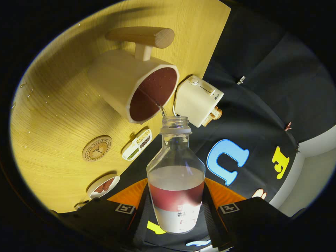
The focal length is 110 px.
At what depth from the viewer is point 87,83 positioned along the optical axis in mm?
131

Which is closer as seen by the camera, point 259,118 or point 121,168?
point 121,168

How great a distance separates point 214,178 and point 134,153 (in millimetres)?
564

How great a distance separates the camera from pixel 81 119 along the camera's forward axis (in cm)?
15.7

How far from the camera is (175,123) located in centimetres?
10.9

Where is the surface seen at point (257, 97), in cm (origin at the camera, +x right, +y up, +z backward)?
(86.1, 33.1, -83.4)

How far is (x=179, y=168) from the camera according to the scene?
9.7 centimetres

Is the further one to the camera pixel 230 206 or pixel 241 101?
pixel 241 101

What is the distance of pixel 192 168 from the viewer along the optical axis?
0.10 m

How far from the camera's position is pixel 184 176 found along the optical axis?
93 mm

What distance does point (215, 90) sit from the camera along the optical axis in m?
0.41

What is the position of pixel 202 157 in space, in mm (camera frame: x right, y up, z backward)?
(223, -235, -691)

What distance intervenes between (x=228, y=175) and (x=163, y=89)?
0.78 m

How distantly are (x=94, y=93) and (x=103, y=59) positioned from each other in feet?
0.23

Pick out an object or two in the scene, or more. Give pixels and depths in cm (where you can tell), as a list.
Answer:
- small dish (103,186)
- light wooden bench (56,104)
- cream cup (133,89): 8.8 cm
- round wooden coaster (96,148): 22.3 cm
- cream toaster (196,100): 41.0 cm
- clear bottle (175,175)

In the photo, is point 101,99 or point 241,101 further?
point 241,101

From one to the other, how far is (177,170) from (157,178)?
0.02 metres

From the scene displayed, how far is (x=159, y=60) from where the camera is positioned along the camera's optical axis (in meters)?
0.10
